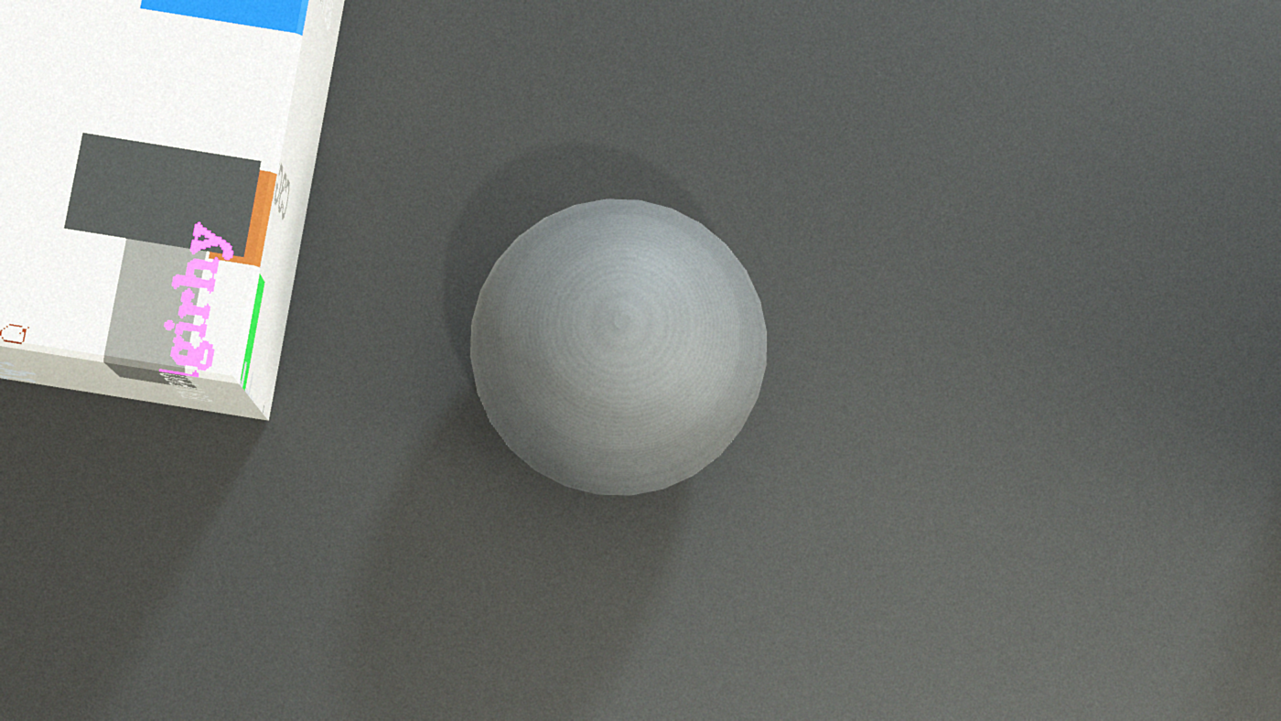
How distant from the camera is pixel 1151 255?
1.218 feet

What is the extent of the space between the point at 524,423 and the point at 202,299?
0.044 m

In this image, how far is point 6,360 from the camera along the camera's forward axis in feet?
1.119

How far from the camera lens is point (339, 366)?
0.365 m

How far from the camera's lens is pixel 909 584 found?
0.363m

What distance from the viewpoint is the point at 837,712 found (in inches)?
14.15

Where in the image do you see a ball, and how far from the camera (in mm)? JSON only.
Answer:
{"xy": [618, 347], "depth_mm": 326}

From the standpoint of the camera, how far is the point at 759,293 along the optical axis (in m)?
0.368

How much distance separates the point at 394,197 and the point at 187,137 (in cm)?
4.4

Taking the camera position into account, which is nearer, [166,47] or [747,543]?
[166,47]

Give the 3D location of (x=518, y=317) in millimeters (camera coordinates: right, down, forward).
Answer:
(-16, -5, 331)

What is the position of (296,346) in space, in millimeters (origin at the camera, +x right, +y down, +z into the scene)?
(-49, -2, 365)

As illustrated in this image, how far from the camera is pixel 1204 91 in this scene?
375 mm

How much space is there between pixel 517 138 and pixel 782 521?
6.7 centimetres

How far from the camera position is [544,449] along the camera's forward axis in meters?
0.335

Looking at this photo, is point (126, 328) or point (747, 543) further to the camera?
point (747, 543)

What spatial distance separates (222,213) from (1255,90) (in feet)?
0.497
